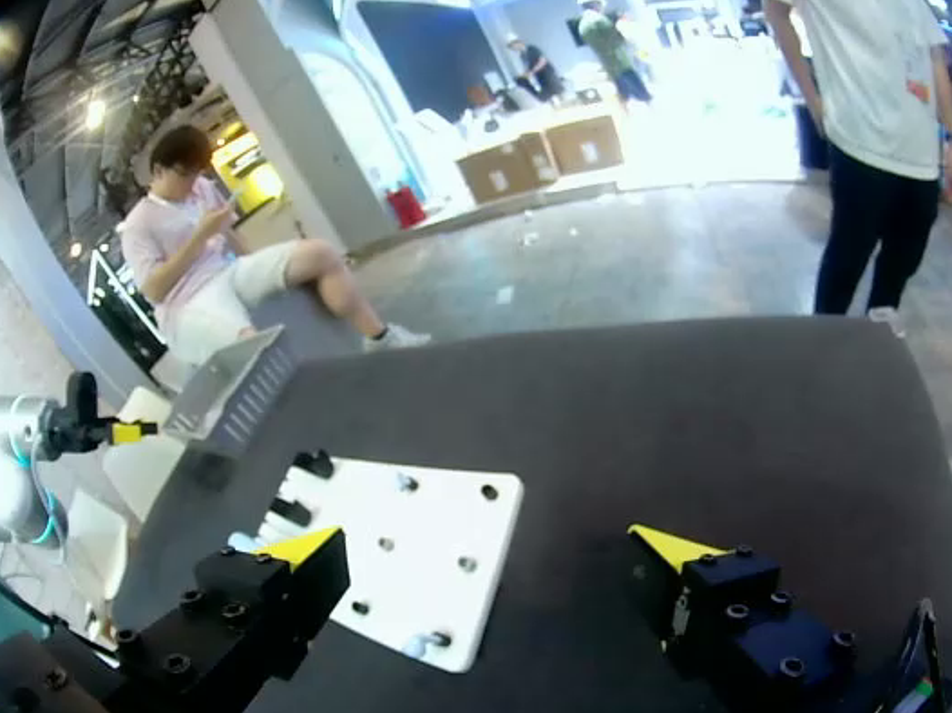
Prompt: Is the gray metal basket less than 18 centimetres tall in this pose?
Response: Yes

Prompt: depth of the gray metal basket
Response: Around 46.8 centimetres

